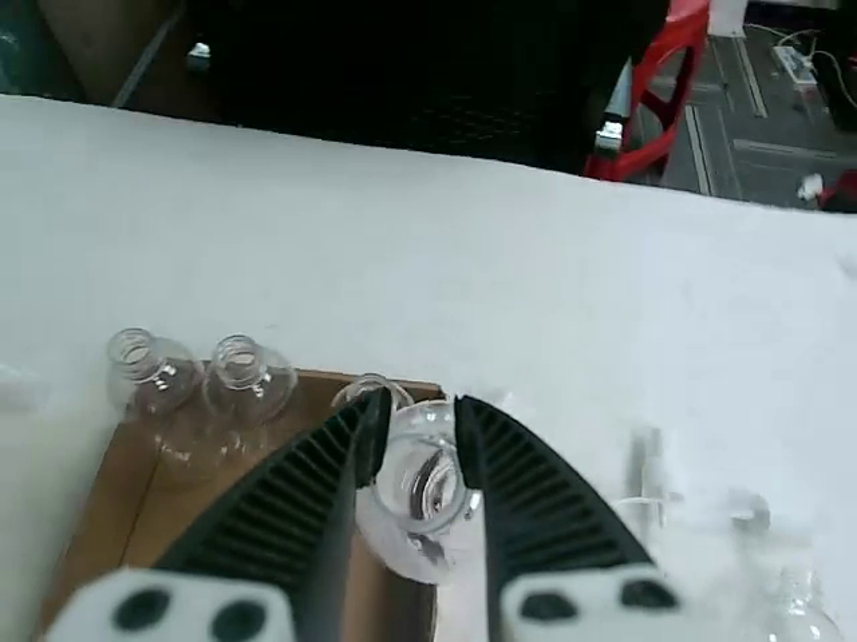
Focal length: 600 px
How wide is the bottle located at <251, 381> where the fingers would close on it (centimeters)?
3.4 cm
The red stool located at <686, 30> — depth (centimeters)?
121.8 cm
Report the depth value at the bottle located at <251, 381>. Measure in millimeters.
252 mm
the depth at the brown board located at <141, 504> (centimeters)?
31.4 cm
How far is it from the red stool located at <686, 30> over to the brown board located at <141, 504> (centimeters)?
130.4 cm
